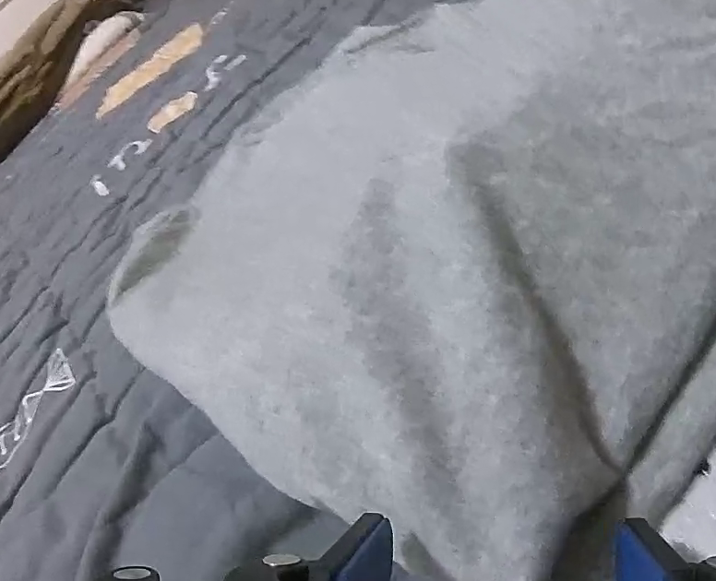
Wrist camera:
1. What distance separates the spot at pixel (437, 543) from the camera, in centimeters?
15.3 cm
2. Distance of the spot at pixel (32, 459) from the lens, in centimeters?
34.1 cm
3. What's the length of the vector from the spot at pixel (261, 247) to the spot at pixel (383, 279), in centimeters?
7.2 cm
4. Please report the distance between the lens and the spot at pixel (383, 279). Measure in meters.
0.195 m
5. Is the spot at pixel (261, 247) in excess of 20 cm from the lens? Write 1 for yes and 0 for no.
1
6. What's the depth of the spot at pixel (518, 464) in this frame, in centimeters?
15.4 cm
